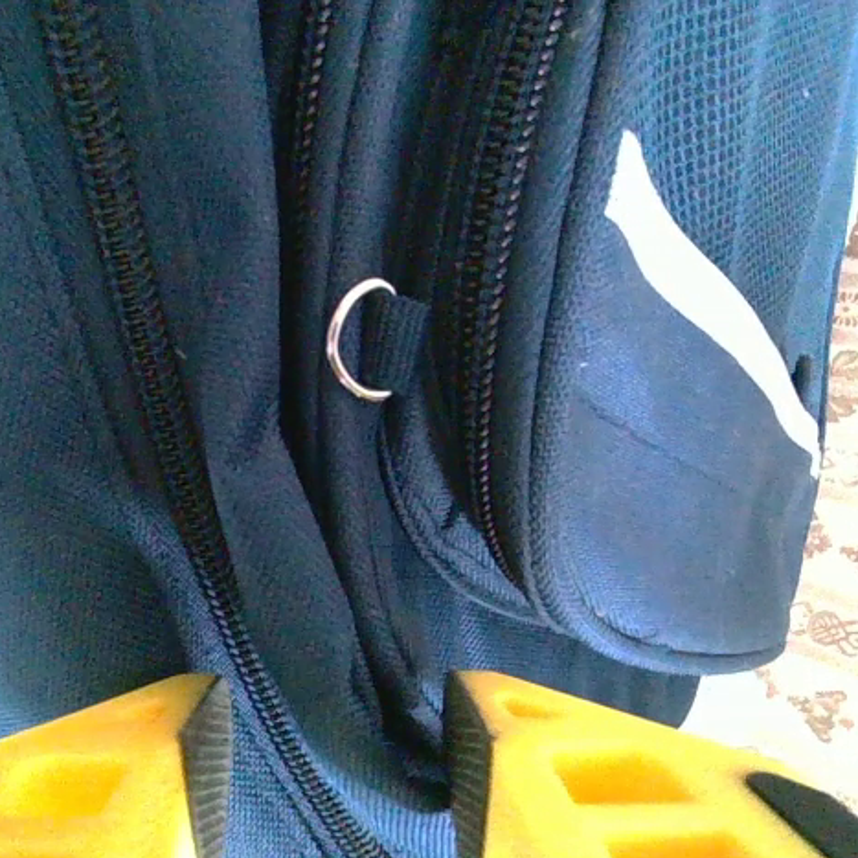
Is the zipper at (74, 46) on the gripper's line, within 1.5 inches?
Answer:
nope
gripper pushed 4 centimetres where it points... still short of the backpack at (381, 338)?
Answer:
nope
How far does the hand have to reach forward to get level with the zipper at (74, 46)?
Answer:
The zipper at (74, 46) is 1.5 centimetres ahead.
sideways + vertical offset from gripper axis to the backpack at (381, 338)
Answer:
Move 0.6 centimetres to the right and 4.2 centimetres up.
